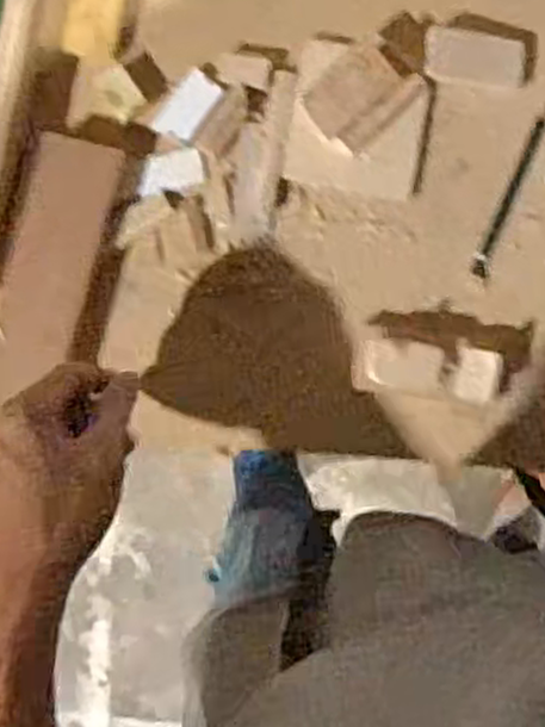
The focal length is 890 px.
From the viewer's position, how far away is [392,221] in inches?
23.16

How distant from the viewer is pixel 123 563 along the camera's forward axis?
142.7 centimetres

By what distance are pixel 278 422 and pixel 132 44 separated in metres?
0.275

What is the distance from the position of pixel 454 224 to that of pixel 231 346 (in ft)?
0.554

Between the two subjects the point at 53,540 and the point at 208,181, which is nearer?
the point at 53,540

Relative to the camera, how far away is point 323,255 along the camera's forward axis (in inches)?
23.28

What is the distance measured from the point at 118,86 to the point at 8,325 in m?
0.174

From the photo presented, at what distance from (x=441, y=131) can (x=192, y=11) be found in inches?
7.44

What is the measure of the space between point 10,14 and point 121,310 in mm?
211

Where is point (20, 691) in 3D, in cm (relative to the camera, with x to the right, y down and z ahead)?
(-11.6, 14.8, 44.1)

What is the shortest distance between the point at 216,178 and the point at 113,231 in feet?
0.256

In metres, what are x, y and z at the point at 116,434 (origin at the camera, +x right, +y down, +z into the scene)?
(-0.087, 0.037, 0.506)

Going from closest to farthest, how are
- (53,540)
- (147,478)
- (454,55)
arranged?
(53,540), (454,55), (147,478)

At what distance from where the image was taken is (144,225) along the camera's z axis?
1.950ft

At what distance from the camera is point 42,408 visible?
48.5 cm

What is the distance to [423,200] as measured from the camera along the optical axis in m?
0.585

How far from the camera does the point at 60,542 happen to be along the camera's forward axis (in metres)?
0.459

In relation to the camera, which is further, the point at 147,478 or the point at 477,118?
the point at 147,478

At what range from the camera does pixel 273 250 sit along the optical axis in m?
0.593

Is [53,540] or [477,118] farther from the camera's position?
[477,118]

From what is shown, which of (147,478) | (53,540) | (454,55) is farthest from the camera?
(147,478)

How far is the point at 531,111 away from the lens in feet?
1.886

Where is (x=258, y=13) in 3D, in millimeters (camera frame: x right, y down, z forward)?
(-10, -242, 590)
